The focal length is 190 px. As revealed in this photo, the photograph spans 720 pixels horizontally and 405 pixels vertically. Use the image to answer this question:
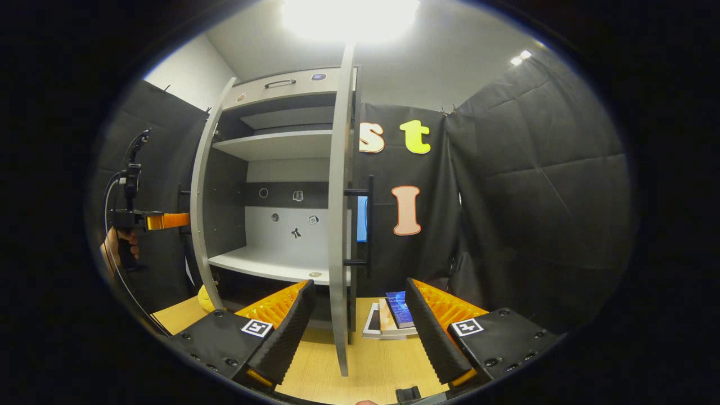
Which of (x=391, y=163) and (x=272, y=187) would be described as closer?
(x=272, y=187)

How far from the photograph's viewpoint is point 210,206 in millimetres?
174

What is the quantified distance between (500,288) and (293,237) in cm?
38.3

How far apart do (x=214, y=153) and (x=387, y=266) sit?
41.4 centimetres

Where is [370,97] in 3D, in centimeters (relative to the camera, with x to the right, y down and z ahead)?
(2.5, -32.1, 38.5)

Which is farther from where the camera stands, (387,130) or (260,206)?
(387,130)

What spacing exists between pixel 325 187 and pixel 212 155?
17.8 centimetres

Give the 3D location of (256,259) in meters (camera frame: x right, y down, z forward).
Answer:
(-0.142, 0.081, 0.204)

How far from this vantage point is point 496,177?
23.4 centimetres

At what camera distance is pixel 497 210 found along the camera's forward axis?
9.58 inches

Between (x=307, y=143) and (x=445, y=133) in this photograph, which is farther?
(x=445, y=133)

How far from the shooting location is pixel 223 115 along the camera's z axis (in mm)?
156

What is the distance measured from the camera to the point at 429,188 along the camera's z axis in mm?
393

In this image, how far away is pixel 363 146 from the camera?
383 mm

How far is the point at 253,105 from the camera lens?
15.9 centimetres

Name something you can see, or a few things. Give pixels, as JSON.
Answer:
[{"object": "light wooden tabletop", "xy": [365, 365]}]

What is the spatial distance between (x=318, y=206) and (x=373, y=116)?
0.289 m

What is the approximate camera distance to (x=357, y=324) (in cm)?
24.1
